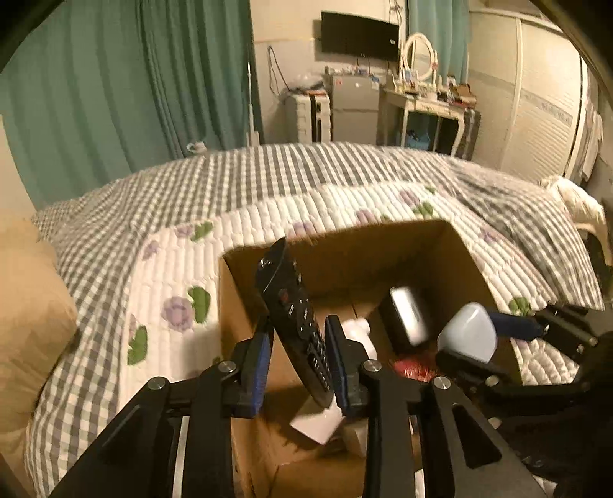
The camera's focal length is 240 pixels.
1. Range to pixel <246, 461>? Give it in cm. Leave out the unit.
9.7
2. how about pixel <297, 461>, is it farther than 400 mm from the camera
No.
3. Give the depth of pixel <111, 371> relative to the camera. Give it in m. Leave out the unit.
0.162
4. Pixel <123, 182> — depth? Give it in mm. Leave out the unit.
455
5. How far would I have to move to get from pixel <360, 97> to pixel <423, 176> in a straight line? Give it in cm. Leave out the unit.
155.7
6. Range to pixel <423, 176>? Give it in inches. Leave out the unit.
16.9
